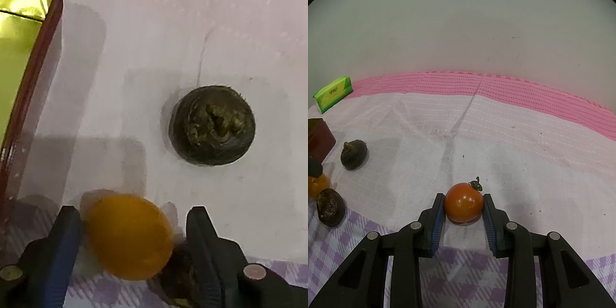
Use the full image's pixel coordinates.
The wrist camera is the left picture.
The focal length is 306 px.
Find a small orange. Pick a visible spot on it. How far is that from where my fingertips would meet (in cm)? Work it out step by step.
Where the fingertips would meet: pixel (134, 215), depth: about 13.1 cm
Small orange: pixel (130, 238), depth: about 11.8 cm
Ahead = object depth - fingertip depth = 11.8 - 13.1 = -1.3 cm
Right of the fingertips: about -0.2 cm
Down from the fingertips: about 0.6 cm
Distance = sqrt(ahead^2 + right^2 + down^2) = sqrt((-1.3)^2 + (-0.2)^2 + 0.6^2) = 1.4 cm
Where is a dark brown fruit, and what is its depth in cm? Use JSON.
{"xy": [179, 281], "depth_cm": 13.0}
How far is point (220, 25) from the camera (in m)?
0.173
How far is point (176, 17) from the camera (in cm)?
16.7
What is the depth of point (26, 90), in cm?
9.6
